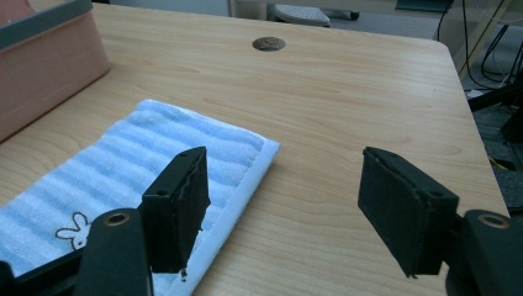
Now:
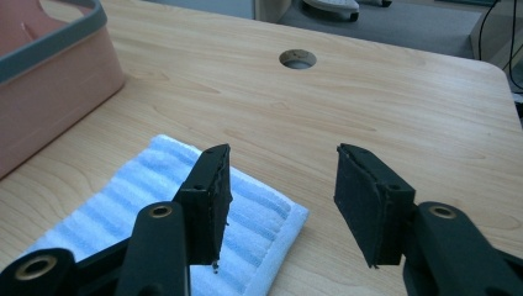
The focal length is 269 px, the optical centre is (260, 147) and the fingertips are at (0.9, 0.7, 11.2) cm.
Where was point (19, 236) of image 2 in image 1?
[11, 188]
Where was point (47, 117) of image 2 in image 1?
[38, 91]
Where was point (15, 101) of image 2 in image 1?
[9, 70]
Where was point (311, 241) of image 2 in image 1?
[284, 173]
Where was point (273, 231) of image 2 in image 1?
[249, 159]
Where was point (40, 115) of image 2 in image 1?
[31, 87]
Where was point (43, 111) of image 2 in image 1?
[35, 84]
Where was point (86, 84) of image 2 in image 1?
[75, 64]
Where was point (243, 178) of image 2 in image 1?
[222, 125]
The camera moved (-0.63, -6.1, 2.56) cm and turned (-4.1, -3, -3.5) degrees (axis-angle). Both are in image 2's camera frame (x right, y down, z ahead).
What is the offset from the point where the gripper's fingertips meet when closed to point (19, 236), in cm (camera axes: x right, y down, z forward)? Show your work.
Match in image 1: (11, 188)
Lens distortion: small
Corrected for the turn = (11, 188) rotated by (4.1, 3, 3.5) degrees = (36, 153)
Parallax in y = 153 - 236 = -83 px
Pixels from centre = 153 - 147 = 6 px
Depth = (focal length · move down - pixels from centre · move ahead) / parallax = (269 · (-6.1) - 6 · 2.56) / (-83) = (-1640.9 - 15.36) / (-83) = -1656.26 / (-83) = 20.0 cm
Right of the camera ≈ -18.1 cm
Down from the camera ≈ 6.6 cm
Offset = (right, down, depth) - fingertips = (-18.1, 6.6, 20.0) - (0.9, 0.7, 11.2) = (-19.0, 5.9, 8.8) cm
Would the fingertips close on that exact spot? no
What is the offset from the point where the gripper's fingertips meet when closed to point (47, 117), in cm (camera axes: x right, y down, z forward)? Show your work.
Match in image 1: (38, 91)
Lens distortion: small
Corrected for the turn = (38, 91) rotated by (4.1, 3, 3.5) degrees = (61, 60)
Parallax in y = 60 - 117 = -57 px
Pixels from centre = 60 - 147 = -87 px
Depth = (focal length · move down - pixels from centre · move ahead) / parallax = (269 · (-6.1) - (-87) · 2.56) / (-57) = (-1640.9 - (-222.72)) / (-57) = -1418.18 / (-57) = 24.9 cm
Right of the camera ≈ -20.0 cm
Down from the camera ≈ -2.8 cm
Offset = (right, down, depth) - fingertips = (-20.0, -2.8, 24.9) - (0.9, 0.7, 11.2) = (-20.9, -3.5, 13.7) cm
Would the fingertips close on that exact spot? no
